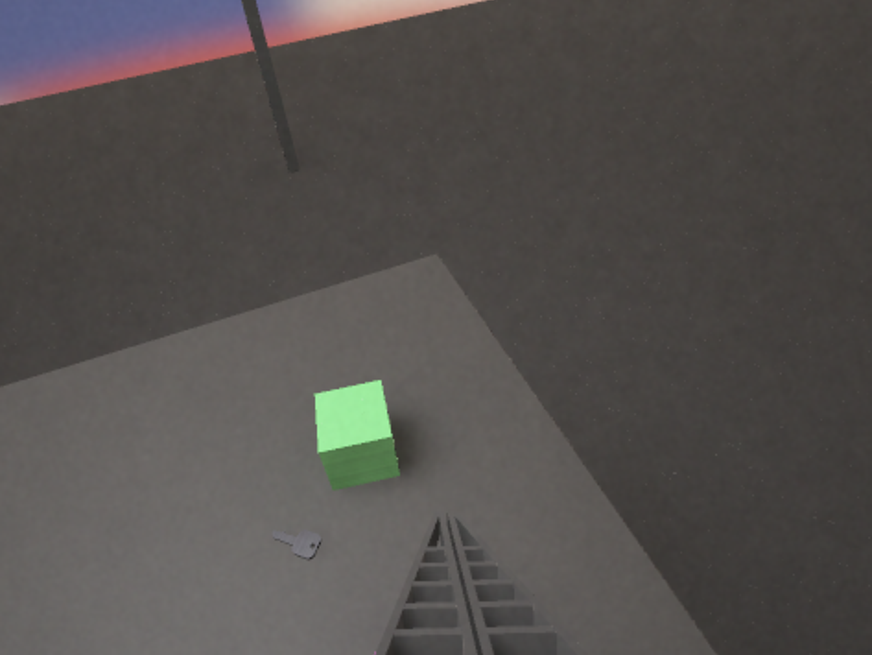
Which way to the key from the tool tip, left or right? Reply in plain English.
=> Should be left.
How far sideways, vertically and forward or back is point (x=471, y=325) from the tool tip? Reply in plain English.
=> The fingertips need to go 6.3 cm right, 1.8 cm up and 43.1 cm forward.
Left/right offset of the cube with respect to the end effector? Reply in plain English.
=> About 4.9 cm left.
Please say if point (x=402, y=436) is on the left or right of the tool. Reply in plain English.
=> Should be left.
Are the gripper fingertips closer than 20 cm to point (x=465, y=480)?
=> Nope
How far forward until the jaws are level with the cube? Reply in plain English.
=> Roughly 27.2 cm.
